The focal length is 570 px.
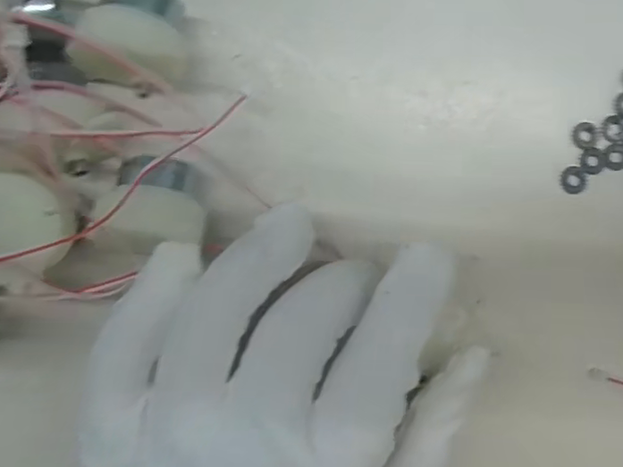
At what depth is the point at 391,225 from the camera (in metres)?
0.210

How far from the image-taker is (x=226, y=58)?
20.8cm

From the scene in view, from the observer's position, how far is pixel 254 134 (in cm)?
21.1

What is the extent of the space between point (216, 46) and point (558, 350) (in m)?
0.169

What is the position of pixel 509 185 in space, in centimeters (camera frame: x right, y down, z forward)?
(7.5, -1.8, 20.7)

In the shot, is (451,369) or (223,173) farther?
(223,173)

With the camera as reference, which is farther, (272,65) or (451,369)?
(272,65)

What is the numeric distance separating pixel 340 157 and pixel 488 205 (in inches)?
2.28

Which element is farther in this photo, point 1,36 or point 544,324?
point 544,324

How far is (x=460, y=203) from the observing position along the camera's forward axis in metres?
0.207

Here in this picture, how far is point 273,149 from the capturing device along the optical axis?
21.2 centimetres

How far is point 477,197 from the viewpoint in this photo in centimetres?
20.7

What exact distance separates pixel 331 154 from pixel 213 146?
0.133 feet

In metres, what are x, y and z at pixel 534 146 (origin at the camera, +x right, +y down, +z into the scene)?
(0.085, -0.033, 0.204)

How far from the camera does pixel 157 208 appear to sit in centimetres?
18.5

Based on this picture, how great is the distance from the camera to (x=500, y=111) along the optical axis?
204 mm

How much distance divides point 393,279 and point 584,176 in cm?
9.0

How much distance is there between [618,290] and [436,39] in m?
0.121

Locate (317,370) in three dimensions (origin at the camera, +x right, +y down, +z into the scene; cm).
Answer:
(0.4, 3.9, 17.8)

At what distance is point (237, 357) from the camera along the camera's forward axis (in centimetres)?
18.1

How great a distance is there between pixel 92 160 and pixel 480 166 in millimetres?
132
